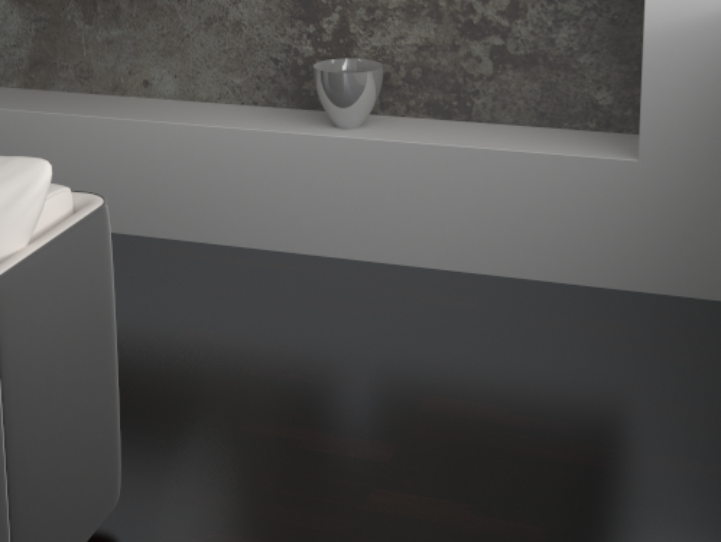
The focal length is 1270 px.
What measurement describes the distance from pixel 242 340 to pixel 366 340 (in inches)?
12.8

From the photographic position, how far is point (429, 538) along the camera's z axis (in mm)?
2565

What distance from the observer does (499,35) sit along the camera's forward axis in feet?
12.6

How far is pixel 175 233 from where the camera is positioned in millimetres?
4104

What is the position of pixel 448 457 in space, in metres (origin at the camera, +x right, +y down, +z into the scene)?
(0.19, 0.39, 2.85)

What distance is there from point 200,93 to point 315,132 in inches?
22.1

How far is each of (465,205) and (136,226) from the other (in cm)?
110

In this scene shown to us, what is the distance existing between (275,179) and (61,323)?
1768 mm

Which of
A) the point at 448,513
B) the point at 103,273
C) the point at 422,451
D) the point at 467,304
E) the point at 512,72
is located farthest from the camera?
the point at 512,72

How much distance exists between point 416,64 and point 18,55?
1446 mm

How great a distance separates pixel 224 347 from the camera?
11.0 feet

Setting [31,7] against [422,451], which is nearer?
[422,451]

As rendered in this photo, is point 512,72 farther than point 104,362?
Yes

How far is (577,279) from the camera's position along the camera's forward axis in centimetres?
376

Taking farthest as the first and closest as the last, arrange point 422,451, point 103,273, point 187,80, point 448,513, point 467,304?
point 187,80, point 467,304, point 422,451, point 448,513, point 103,273

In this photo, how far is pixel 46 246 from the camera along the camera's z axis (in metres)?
2.15

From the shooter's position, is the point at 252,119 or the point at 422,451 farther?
the point at 252,119

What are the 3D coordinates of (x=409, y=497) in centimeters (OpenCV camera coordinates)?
(10, 45, 270)

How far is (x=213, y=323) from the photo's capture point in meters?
3.50

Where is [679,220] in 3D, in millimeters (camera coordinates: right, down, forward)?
(890, -144, 3604)

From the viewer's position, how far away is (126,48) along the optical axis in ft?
13.9

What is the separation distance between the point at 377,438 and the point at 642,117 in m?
1.24

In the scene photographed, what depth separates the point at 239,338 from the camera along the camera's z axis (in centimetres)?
341
